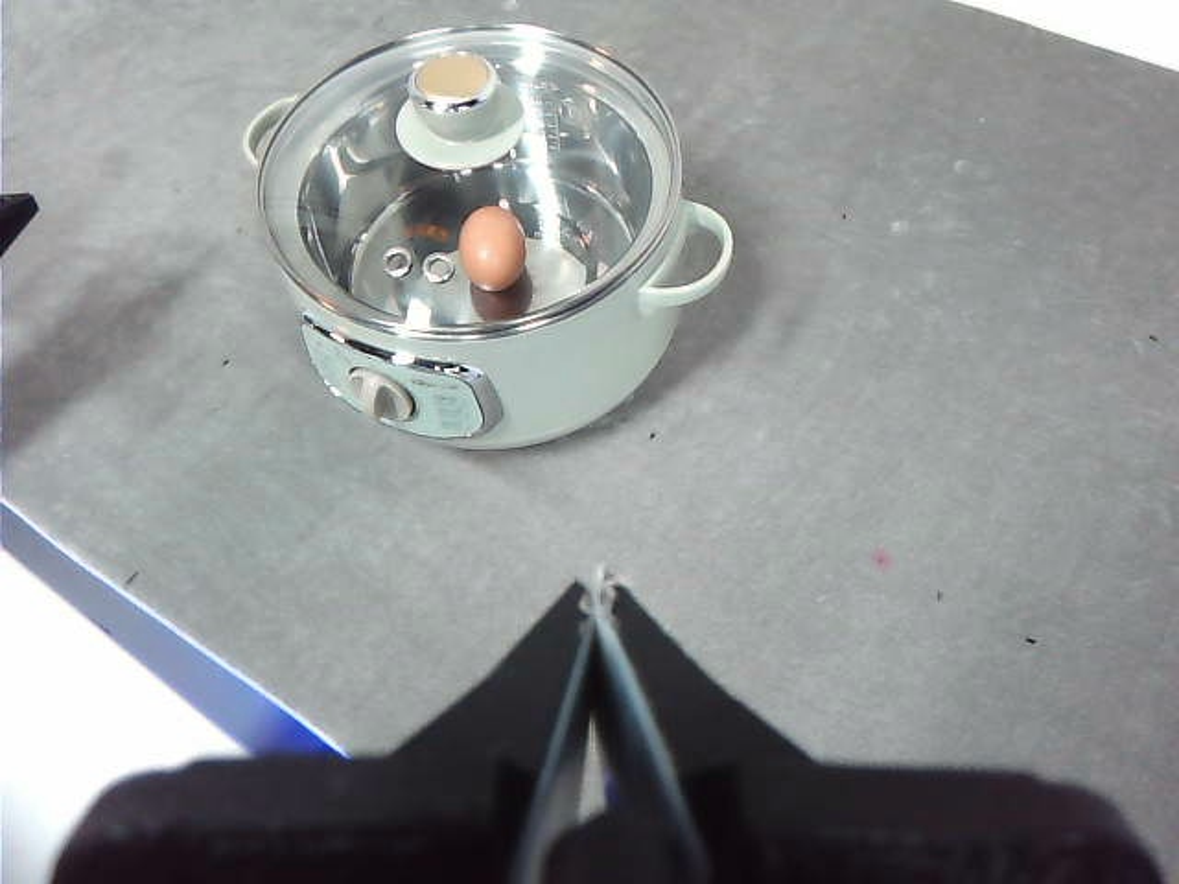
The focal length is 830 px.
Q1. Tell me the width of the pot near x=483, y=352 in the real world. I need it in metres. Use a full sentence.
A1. The real width of the pot near x=483, y=352 is roughly 0.237 metres.

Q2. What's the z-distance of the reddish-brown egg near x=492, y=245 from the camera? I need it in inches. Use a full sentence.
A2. Looking through the camera, the reddish-brown egg near x=492, y=245 is about 19.5 inches away.

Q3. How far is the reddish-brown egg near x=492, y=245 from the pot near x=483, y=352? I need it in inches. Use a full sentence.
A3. The actual distance between the reddish-brown egg near x=492, y=245 and the pot near x=483, y=352 is close to 3.9 inches.

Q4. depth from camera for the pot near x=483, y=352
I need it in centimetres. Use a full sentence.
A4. The distance from the camera to the pot near x=483, y=352 is 42.6 centimetres.

